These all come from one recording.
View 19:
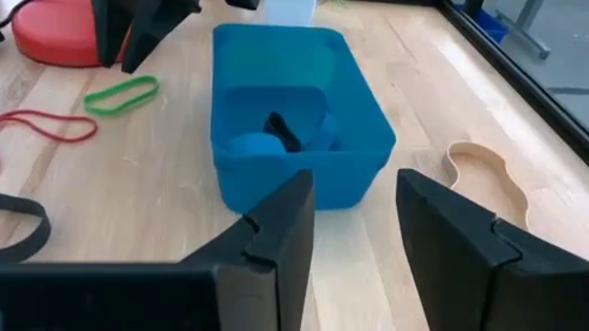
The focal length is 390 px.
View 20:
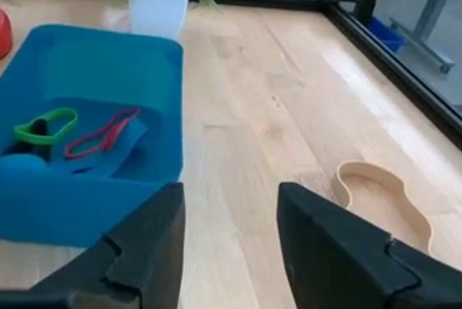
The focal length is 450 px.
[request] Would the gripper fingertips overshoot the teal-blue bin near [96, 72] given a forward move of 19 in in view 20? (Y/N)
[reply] Y
